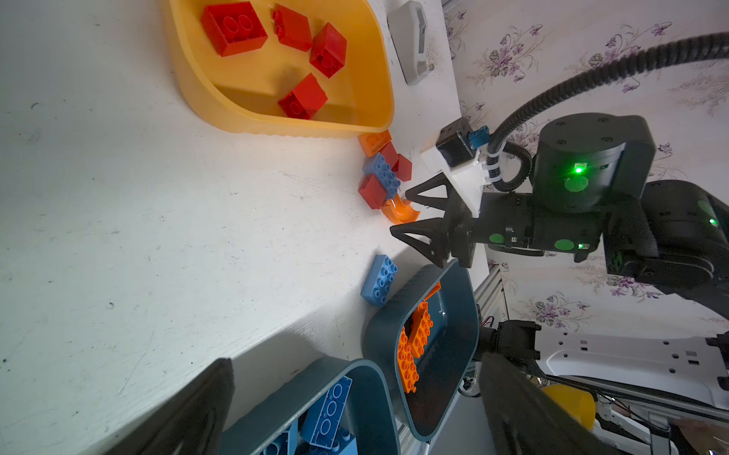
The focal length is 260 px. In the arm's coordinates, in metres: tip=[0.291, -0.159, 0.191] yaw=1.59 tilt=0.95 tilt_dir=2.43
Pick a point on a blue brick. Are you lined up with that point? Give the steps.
Blue brick: pixel (376, 289)
Going straight down, the gripper lands at: (214, 317)
Gap right in the image ≈ 0.193 m
Gap up in the image ≈ 0.015 m
Image right, in the arm's axes = (cos(yaw), sin(yaw)) = (cos(1.59), sin(1.59)) = (-0.019, 1.000)
Image up, in the arm's axes = (-sin(yaw), cos(yaw)) = (-1.000, -0.019)
Move = gap right × image right + gap up × image up = 0.193 × (-0.019, 1.000) + 0.015 × (-1.000, -0.019) = (-0.019, 0.193) m
Goal = tip + move = (0.291, -0.159) + (-0.019, 0.193) = (0.272, 0.034) m
Length of the move = √((-0.019)² + 0.193²) = 0.194 m
Lined up (within 0.02 m)? 0.194 ≥ 0.02, so no
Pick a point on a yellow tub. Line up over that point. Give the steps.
Yellow tub: pixel (234, 87)
Going straight down, the gripper lands at: (214, 317)
Gap right in the image ≈ -0.003 m
Gap up in the image ≈ 0.204 m
Image right, in the arm's axes = (cos(yaw), sin(yaw)) = (cos(1.59), sin(1.59)) = (-0.019, 1.000)
Image up, in the arm's axes = (-sin(yaw), cos(yaw)) = (-1.000, -0.019)
Move = gap right × image right + gap up × image up = -0.003 × (-0.019, 1.000) + 0.204 × (-1.000, -0.019) = (-0.204, -0.007) m
Goal = tip + move = (0.291, -0.159) + (-0.204, -0.007) = (0.087, -0.166) m
Length of the move = √((-0.204)² + (-0.007)²) = 0.204 m
Lined up already (within 0.02 m)? 0.204 ≥ 0.02, so no
